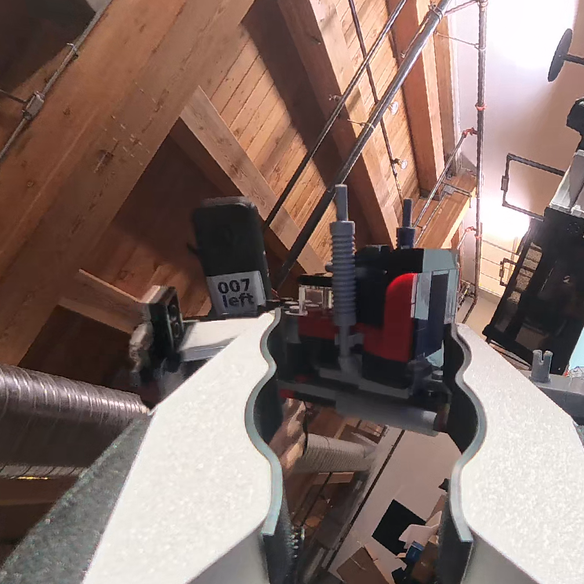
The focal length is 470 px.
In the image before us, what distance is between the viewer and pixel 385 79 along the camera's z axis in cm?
496.7

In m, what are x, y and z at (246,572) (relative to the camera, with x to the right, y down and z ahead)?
(-0.006, 0.042, 0.066)

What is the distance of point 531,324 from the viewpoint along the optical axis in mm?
1459

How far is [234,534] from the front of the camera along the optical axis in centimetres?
6.7

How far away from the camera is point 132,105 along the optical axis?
2236 mm

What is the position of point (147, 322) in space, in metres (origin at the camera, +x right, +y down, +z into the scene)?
(-0.054, 0.015, 0.196)

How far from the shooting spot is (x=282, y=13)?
11.888 feet

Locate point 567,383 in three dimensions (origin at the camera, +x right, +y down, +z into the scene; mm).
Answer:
(83, 28, 126)

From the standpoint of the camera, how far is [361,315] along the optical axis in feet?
0.44

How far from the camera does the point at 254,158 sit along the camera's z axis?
12.910ft

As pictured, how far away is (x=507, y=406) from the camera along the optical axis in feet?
0.29

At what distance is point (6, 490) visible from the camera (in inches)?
107.90
